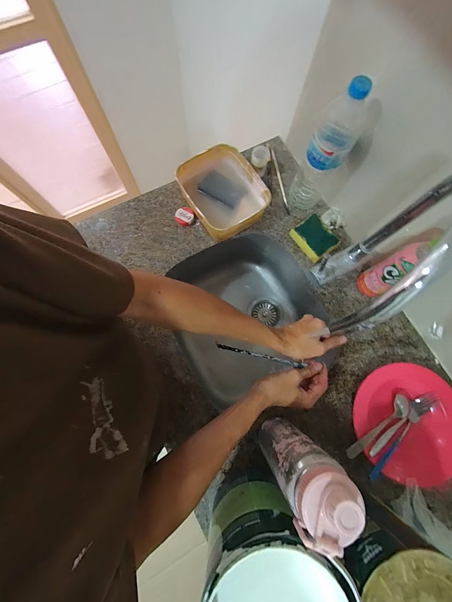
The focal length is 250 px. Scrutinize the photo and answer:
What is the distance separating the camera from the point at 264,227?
0.600 meters

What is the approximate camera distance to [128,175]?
1.743m

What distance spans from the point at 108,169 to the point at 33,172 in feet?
1.602

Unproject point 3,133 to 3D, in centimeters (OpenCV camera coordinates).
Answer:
(-122.6, -92.4, 135.2)

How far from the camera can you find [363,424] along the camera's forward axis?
1.562 ft

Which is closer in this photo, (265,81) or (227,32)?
(227,32)

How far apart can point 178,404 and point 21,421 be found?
13.23 inches

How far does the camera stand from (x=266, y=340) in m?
0.415

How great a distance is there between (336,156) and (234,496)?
24.04 inches

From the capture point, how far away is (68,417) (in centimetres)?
23.1

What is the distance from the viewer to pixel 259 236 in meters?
0.610

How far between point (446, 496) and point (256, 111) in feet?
4.946

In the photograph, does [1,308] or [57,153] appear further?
[57,153]

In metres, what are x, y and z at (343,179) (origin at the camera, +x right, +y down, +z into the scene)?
(0.258, -0.266, 0.538)

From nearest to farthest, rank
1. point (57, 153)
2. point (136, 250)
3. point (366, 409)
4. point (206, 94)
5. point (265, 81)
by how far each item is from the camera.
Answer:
point (366, 409) < point (136, 250) < point (265, 81) < point (206, 94) < point (57, 153)

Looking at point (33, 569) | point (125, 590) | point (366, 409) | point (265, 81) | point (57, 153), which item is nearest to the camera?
point (33, 569)

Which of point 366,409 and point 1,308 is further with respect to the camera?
point 366,409

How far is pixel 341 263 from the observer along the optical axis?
494 millimetres

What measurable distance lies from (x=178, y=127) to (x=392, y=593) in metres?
1.728

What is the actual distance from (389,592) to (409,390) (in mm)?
335

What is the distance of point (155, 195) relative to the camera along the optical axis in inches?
23.75

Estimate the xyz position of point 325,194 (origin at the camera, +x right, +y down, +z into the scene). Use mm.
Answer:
(239, -255, 587)

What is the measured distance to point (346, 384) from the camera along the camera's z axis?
522mm
